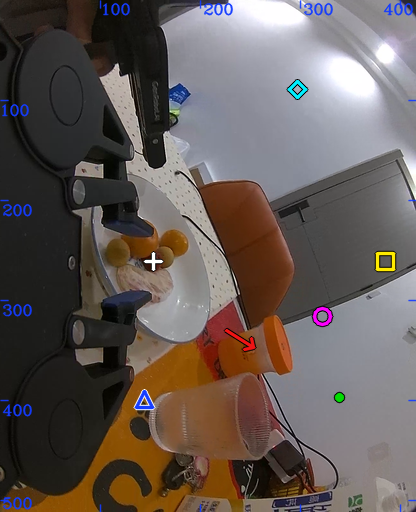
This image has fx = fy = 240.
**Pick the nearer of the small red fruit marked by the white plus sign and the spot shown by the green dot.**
the small red fruit marked by the white plus sign

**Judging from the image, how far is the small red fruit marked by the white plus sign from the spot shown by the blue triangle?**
15.5 cm

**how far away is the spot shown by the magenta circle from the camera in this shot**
150.5 cm

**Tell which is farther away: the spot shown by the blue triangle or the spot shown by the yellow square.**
the spot shown by the yellow square

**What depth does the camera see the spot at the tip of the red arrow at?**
35.3 cm

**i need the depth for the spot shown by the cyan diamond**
146.7 cm

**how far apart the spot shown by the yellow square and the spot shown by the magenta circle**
65.3 cm

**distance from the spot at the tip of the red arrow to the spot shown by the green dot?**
62.1 cm

